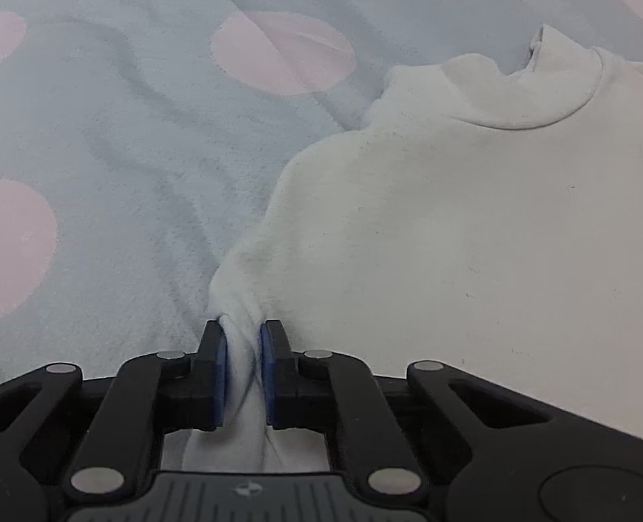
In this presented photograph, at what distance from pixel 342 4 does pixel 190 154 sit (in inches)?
5.59

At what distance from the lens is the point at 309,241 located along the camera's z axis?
0.18m

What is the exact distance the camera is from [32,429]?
6.8cm

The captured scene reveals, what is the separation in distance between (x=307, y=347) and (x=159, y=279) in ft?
0.20

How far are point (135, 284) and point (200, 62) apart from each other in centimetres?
12.4

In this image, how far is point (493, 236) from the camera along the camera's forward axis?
0.20m

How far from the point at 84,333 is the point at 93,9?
20.6cm

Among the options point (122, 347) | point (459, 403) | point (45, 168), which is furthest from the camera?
point (45, 168)

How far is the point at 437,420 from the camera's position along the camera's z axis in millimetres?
85

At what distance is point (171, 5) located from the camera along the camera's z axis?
25.9 centimetres

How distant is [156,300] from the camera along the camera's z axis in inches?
6.93

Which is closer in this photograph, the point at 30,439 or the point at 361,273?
the point at 30,439

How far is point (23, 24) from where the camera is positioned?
0.806 feet

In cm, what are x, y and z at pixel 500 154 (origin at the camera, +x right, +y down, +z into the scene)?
(8.0, -4.5, 21.1)

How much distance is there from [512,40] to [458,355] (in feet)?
0.68

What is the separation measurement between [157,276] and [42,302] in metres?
0.05

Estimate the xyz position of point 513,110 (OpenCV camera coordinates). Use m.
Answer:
(0.094, -0.069, 0.222)

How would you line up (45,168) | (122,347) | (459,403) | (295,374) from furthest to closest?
(45,168) > (122,347) > (295,374) > (459,403)

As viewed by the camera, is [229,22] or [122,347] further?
[229,22]

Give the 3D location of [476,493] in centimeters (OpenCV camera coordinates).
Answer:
(2.2, 3.1, 6.1)

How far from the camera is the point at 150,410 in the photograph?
0.266ft

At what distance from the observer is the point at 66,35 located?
24.2 centimetres

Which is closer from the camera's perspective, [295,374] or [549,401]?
[295,374]
